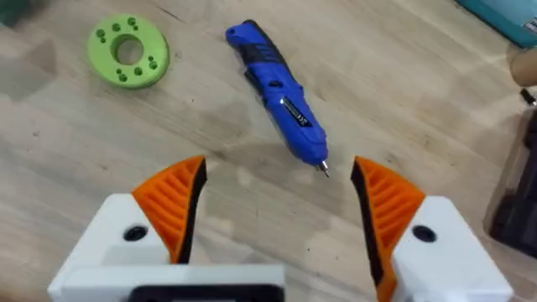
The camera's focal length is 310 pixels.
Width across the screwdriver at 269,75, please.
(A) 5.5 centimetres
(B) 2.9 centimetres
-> A
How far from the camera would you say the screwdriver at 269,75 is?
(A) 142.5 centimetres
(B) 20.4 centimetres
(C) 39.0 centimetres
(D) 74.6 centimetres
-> C
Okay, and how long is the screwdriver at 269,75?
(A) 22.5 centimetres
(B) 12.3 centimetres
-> A
